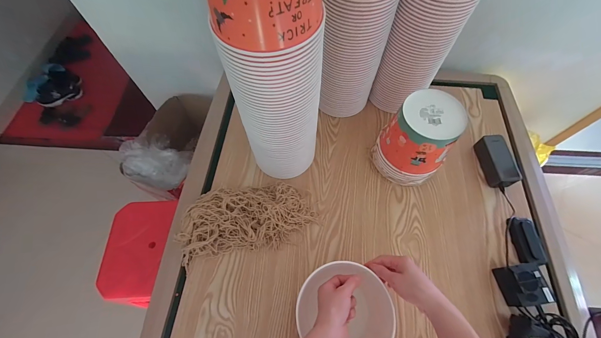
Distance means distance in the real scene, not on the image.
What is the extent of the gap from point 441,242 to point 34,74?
8.546 feet

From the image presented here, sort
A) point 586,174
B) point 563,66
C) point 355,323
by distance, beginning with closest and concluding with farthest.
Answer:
point 355,323 < point 563,66 < point 586,174

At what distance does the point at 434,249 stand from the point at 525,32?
1214mm

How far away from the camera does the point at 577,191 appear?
5.232 ft

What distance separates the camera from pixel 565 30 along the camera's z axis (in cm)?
105.5

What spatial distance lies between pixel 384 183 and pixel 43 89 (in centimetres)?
227.6

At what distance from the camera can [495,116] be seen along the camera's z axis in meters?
0.765

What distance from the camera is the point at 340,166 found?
703mm

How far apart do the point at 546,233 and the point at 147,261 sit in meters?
1.102

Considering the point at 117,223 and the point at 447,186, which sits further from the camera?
the point at 117,223

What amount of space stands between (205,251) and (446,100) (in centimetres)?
62.8

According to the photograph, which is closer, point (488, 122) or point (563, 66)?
point (488, 122)

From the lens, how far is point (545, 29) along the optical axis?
111.5 centimetres

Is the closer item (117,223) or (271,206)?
(271,206)

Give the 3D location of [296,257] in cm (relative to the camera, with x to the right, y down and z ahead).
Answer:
(-0.8, 20.3, 60.1)

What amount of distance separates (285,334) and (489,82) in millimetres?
932

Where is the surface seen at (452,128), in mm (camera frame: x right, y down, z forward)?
(307, -82, 527)

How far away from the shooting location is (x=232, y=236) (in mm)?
593

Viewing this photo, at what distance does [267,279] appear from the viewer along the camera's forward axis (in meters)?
0.585

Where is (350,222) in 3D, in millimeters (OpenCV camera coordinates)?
(122, 131, 636)

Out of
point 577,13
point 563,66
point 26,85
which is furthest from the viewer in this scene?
point 26,85

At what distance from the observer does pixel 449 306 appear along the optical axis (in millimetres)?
378

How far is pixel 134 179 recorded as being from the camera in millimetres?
931
